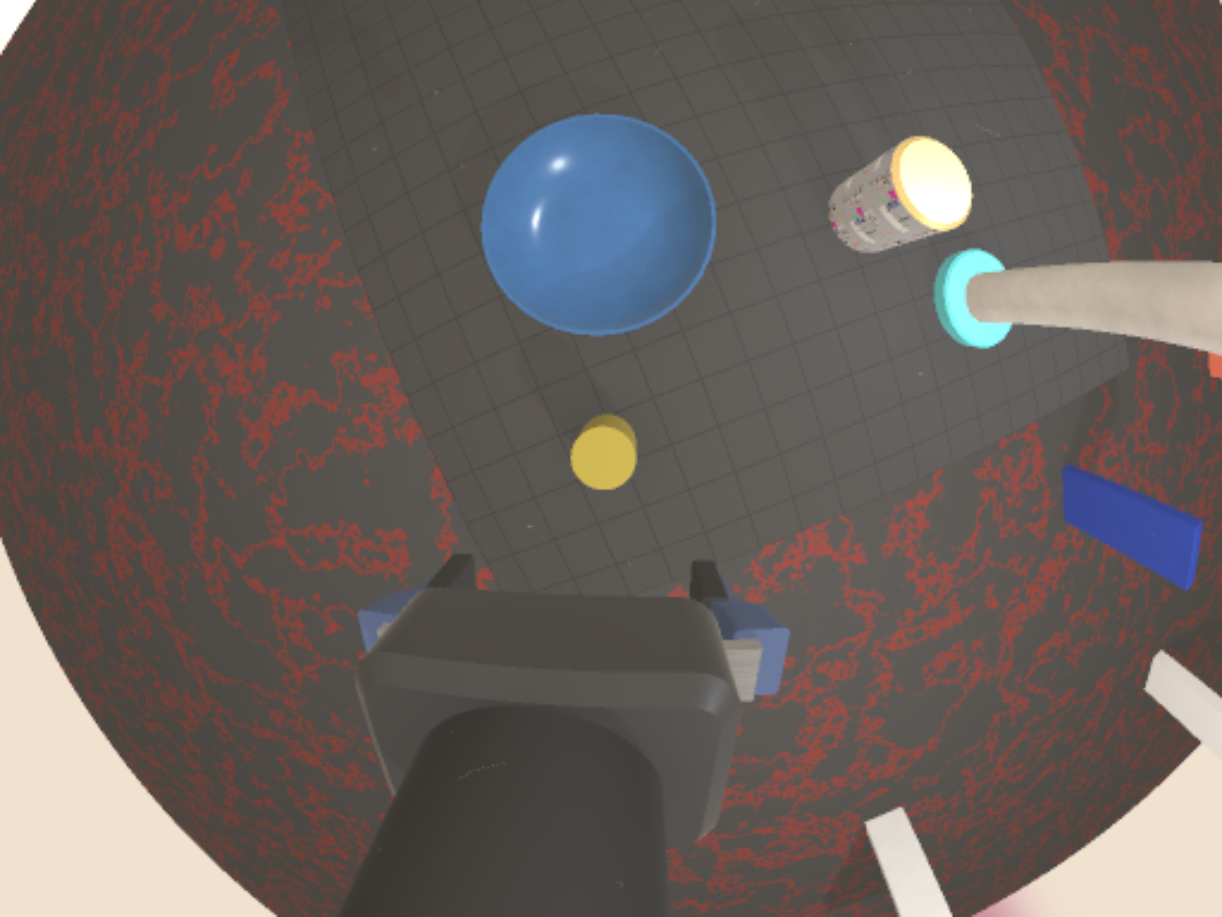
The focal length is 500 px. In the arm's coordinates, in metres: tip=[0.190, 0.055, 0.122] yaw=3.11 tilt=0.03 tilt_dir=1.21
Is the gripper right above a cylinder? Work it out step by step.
Cylinder: pixel (605, 452)
Where the gripper would land: (608, 459)
Gap right in the image: about -0.002 m
Gap up in the image: about 0.005 m
Image right, in the arm's axes = (cos(yaw), sin(yaw)) = (cos(3.11), sin(3.11)) = (-1.000, 0.032)
Image up, in the arm's axes = (-sin(yaw), cos(yaw)) = (-0.032, -1.000)
Move = gap right * image right + gap up * image up = -0.002 * (-1.000, 0.032) + 0.005 * (-0.032, -1.000) = (0.002, -0.005) m
Goal = tip + move = (0.190, 0.055) + (0.002, -0.005) = (0.192, 0.050) m
Distance to move = sqrt(0.002^2 + (-0.005)^2) = 0.005 m
Lined up (within 0.02 m)? 0.005 < 0.02, so yes
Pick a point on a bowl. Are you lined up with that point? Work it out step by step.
Bowl: pixel (597, 225)
Where the gripper would land: (608, 459)
Gap right in the image: about -0.013 m
Gap up in the image: about 0.178 m
Image right, in the arm's axes = (cos(yaw), sin(yaw)) = (cos(3.11), sin(3.11)) = (-1.000, 0.032)
Image up, in the arm's axes = (-sin(yaw), cos(yaw)) = (-0.032, -1.000)
Move = gap right * image right + gap up * image up = -0.013 * (-1.000, 0.032) + 0.178 * (-0.032, -1.000) = (0.007, -0.178) m
Goal = tip + move = (0.190, 0.055) + (0.007, -0.178) = (0.197, -0.123) m
Distance to move = sqrt(0.007^2 + (-0.178)^2) = 0.178 m
Lined up (within 0.02 m)? 0.178 >= 0.02, so no
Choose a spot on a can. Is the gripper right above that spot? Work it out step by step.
Can: pixel (903, 197)
Where the gripper would land: (608, 459)
Gap right in the image: about 0.186 m
Gap up in the image: about 0.187 m
Image right, in the arm's axes = (cos(yaw), sin(yaw)) = (cos(3.11), sin(3.11)) = (-1.000, 0.032)
Image up, in the arm's axes = (-sin(yaw), cos(yaw)) = (-0.032, -1.000)
Move = gap right * image right + gap up * image up = 0.186 * (-1.000, 0.032) + 0.187 * (-0.032, -1.000) = (-0.192, -0.181) m
Goal = tip + move = (0.190, 0.055) + (-0.192, -0.181) = (-0.002, -0.126) m
Distance to move = sqrt((-0.192)^2 + (-0.181)^2) = 0.264 m
Lined up (within 0.02 m)? 0.264 >= 0.02, so no
